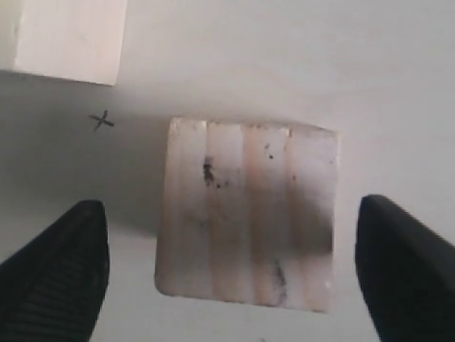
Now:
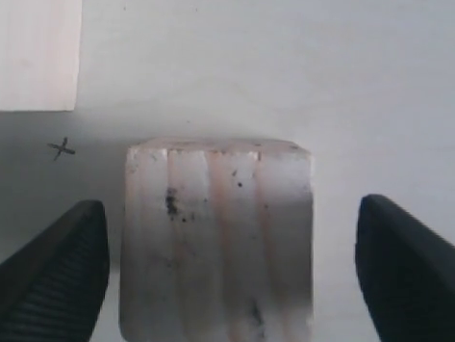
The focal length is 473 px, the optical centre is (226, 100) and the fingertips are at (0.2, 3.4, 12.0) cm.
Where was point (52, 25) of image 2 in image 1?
[104, 7]
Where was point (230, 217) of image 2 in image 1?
[260, 186]
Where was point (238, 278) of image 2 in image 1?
[264, 241]
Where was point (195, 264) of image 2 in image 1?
[226, 226]
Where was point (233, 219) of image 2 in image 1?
[263, 187]
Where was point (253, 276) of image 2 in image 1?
[278, 239]
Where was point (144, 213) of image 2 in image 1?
[183, 177]
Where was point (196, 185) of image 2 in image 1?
[231, 155]
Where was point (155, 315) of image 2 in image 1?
[187, 270]
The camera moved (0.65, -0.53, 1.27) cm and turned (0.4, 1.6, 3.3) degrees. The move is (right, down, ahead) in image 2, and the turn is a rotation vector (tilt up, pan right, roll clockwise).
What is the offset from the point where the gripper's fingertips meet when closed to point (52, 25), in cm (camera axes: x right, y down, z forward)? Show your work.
Match in image 1: (104, 7)
Lens distortion: small
With the camera's turn undone = (104, 7) rotated by (-0.4, -1.6, -3.3) degrees = (85, 17)
Parallax in x = 85 − 52 = 33 px
Pixels from centre = 85 − 226 = -141 px
Depth = (focal length × move right − pixels from centre × move ahead) ÷ parallax = (473 × 0.65 − (-141) × 1.27) ÷ 33 = (307.45 − (-179.07)) ÷ 33 = 486.52 ÷ 33 = 14.7 cm
Right of the camera = (x − centre x) × depth ÷ focal length = (52 − 226) × 14.7 ÷ 473 = -5.4 cm
Down from the camera = (y − centre y) × depth ÷ focal length = (25 − 100) × 14.7 ÷ 473 = -2.3 cm
From the fingertips = (right, down, depth) − fingertips = (-5.4, -2.3, 14.7) − (0.2, 3.4, 12.0) = (-5.6, -5.7, 2.7) cm
Is that point where the fingertips would close? no
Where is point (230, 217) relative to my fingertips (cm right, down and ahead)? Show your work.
Match in image 1: (260, 186)
Lens distortion: small
With the camera's turn undone = (260, 186) rotated by (-0.4, -1.6, -3.3) degrees = (252, 188)
Parallax in y = 188 − 217 = -29 px
Pixels from centre = 188 − 100 = 88 px
Depth = (focal length × move down − pixels from centre × move ahead) ÷ parallax = (473 × (-0.53) − 88 × 1.27) ÷ (-29) = (-250.69 − 111.76) ÷ (-29) = -362.45 ÷ (-29) = 12.5 cm
Right of the camera = (x − centre x) × depth ÷ focal length = (230 − 226) × 12.5 ÷ 473 = 0.1 cm
Down from the camera = (y − centre y) × depth ÷ focal length = (217 − 100) × 12.5 ÷ 473 = 3.1 cm
From the fingertips = (right, down, depth) − fingertips = (0.1, 3.1, 12.5) − (0.2, 3.4, 12.0) = (-0.1, -0.3, 0.5) cm
Is that point where the fingertips would close? maybe
